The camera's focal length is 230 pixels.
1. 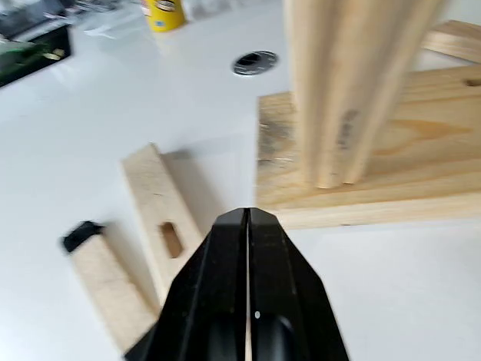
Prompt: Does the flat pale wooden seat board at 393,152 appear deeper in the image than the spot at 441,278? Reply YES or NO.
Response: YES

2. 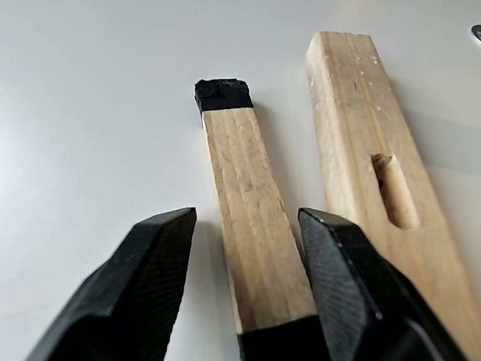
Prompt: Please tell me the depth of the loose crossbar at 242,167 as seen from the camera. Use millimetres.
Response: around 102 mm

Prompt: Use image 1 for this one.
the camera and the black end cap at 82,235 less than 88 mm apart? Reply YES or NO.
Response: NO

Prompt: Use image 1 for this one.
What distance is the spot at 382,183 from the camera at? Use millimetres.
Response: around 152 mm

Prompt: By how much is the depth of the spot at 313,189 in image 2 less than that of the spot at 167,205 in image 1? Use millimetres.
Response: 68 mm

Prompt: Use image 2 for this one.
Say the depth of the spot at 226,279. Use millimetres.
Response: around 87 mm

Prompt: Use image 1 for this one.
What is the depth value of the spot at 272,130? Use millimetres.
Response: around 204 mm

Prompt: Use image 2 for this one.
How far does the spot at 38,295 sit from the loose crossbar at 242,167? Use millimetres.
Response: around 87 mm

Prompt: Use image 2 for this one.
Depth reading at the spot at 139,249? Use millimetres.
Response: around 61 mm

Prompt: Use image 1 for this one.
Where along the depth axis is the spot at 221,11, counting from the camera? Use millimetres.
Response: around 467 mm

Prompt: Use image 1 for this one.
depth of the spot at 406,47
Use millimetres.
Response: around 88 mm

